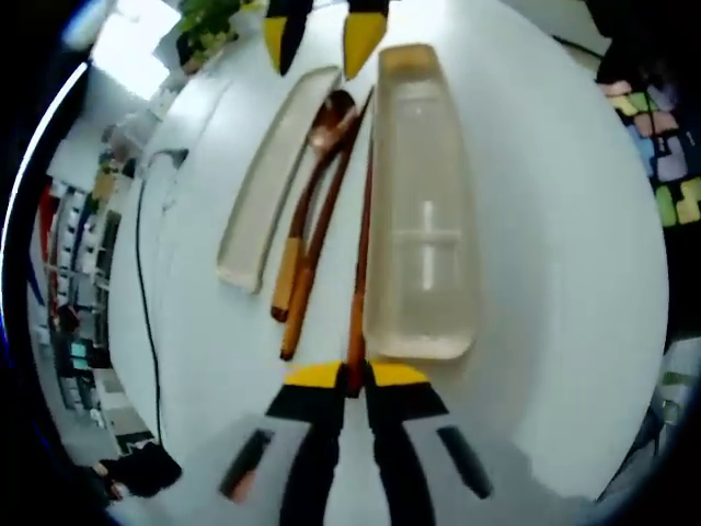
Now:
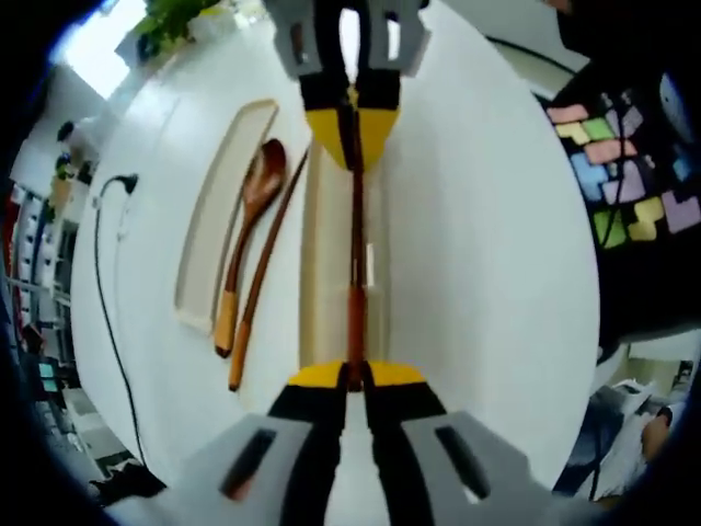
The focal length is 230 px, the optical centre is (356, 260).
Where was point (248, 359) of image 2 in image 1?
[307, 318]
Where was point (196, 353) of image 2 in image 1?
[244, 315]
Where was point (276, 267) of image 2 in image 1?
[351, 208]
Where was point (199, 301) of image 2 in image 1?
[254, 255]
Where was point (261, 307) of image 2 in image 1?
[330, 253]
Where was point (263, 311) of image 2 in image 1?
[333, 258]
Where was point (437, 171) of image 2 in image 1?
[512, 118]
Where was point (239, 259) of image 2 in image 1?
[306, 201]
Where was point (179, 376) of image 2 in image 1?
[219, 344]
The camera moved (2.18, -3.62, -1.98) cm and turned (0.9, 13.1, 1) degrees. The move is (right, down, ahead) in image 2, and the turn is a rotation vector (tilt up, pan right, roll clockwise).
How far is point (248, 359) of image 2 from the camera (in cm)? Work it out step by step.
Match in image 1: (307, 318)
Lens distortion: too large to triangulate
Depth ≈ 15.0 cm
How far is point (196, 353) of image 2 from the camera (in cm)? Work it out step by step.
Match in image 1: (244, 315)
Lens distortion: too large to triangulate
Depth ≈ 15.8 cm
